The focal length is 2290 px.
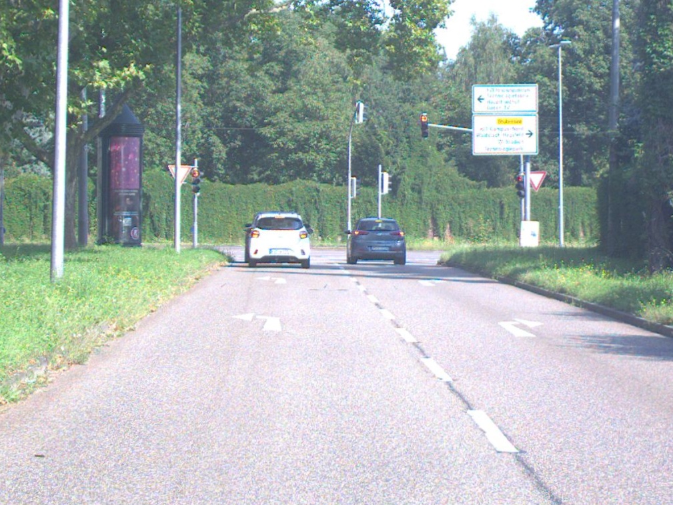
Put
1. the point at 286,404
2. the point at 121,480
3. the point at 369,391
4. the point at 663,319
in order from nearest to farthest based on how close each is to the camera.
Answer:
the point at 121,480 < the point at 286,404 < the point at 369,391 < the point at 663,319

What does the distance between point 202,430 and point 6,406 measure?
1.77 m

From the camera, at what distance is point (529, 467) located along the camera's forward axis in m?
13.6

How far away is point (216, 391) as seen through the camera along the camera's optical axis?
18465mm

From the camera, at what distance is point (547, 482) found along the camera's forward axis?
12787 mm

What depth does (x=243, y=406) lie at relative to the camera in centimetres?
1710

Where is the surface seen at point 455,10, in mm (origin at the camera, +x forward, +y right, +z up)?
(68037, 3565, 7172)

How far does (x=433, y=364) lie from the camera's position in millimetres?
21959

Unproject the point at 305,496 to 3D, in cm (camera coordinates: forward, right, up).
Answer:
(1209, -16, -128)

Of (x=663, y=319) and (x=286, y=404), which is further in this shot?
(x=663, y=319)

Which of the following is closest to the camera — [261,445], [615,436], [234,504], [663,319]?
[234,504]

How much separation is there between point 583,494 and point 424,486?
89 cm

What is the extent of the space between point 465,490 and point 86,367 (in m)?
9.01

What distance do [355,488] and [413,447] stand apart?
6.98 ft

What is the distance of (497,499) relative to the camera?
39.9 ft

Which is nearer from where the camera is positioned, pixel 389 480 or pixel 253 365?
pixel 389 480

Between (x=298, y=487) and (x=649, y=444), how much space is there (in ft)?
11.8

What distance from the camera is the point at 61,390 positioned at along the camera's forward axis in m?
18.2

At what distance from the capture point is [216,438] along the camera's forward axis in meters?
14.8

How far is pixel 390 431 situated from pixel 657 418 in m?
2.51

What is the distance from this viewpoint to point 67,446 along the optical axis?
560 inches

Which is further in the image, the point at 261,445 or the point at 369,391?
the point at 369,391

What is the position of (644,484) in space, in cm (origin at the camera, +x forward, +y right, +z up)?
(1288, 173, -130)
